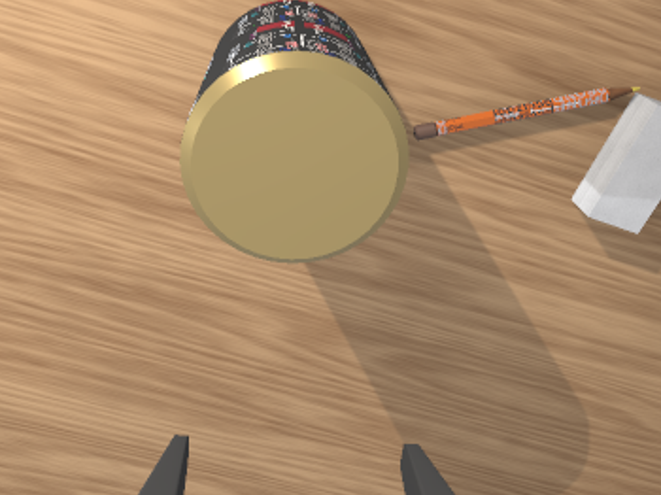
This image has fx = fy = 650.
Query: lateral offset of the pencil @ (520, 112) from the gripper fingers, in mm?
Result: Right: 113 millimeters.
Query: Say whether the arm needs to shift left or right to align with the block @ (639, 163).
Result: Right.
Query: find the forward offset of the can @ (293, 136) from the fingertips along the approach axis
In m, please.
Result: 0.098 meters.
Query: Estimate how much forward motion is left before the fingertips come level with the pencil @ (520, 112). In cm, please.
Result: 20.0 centimeters.
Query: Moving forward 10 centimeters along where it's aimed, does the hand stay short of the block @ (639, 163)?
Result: Yes.
